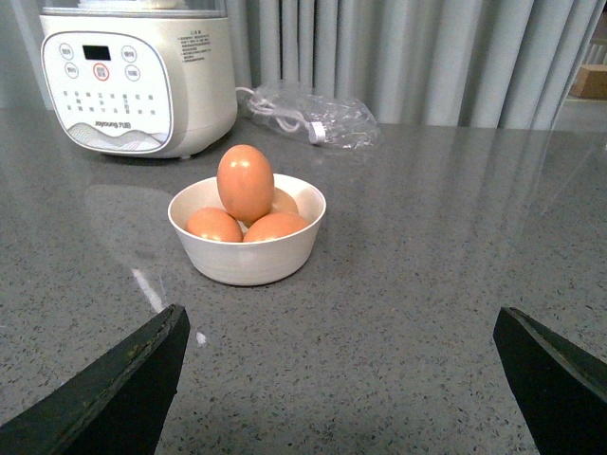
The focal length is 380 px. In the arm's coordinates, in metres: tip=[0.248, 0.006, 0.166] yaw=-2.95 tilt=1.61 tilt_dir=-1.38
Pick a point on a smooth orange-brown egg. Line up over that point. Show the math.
Smooth orange-brown egg: at (210, 223)
Going straight down, the gripper lands: below the image
Gap right in the image ≈ -0.077 m
Gap up in the image ≈ 0.164 m
Image right, in the arm's axes = (cos(yaw), sin(yaw)) = (cos(-2.95), sin(-2.95)) = (-0.982, -0.190)
Image up, in the arm's axes = (-sin(yaw), cos(yaw)) = (0.190, -0.982)
Move = gap right * image right + gap up * image up = -0.077 * (-0.982, -0.190) + 0.164 * (0.190, -0.982) = (0.107, -0.146) m
Target = tip + move = (0.248, 0.006) + (0.107, -0.146) = (0.355, -0.140) m
Distance to move = sqrt(0.107^2 + (-0.146)^2) = 0.181 m
Already lined up (within 0.02 m)? 0.181 >= 0.02, so no
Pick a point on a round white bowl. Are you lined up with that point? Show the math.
Round white bowl: at (230, 263)
Going straight down, the gripper lands: below the image
Gap right in the image ≈ -0.059 m
Gap up in the image ≈ 0.137 m
Image right, in the arm's axes = (cos(yaw), sin(yaw)) = (cos(-2.95), sin(-2.95)) = (-0.982, -0.190)
Image up, in the arm's axes = (-sin(yaw), cos(yaw)) = (0.190, -0.982)
Move = gap right * image right + gap up * image up = -0.059 * (-0.982, -0.190) + 0.137 * (0.190, -0.982) = (0.084, -0.123) m
Target = tip + move = (0.248, 0.006) + (0.084, -0.123) = (0.332, -0.117) m
Distance to move = sqrt(0.084^2 + (-0.123)^2) = 0.149 m
Lined up (within 0.02 m)? 0.149 >= 0.02, so no
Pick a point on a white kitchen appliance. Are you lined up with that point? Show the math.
White kitchen appliance: at (139, 70)
Going straight down, the gripper lands: below the image
Gap right in the image ≈ -0.187 m
Gap up in the image ≈ 0.360 m
Image right, in the arm's axes = (cos(yaw), sin(yaw)) = (cos(-2.95), sin(-2.95)) = (-0.982, -0.190)
Image up, in the arm's axes = (-sin(yaw), cos(yaw)) = (0.190, -0.982)
Move = gap right * image right + gap up * image up = -0.187 * (-0.982, -0.190) + 0.360 * (0.190, -0.982) = (0.252, -0.318) m
Target = tip + move = (0.248, 0.006) + (0.252, -0.318) = (0.500, -0.312) m
Distance to move = sqrt(0.252^2 + (-0.318)^2) = 0.406 m
Lined up (within 0.02 m)? 0.406 >= 0.02, so no
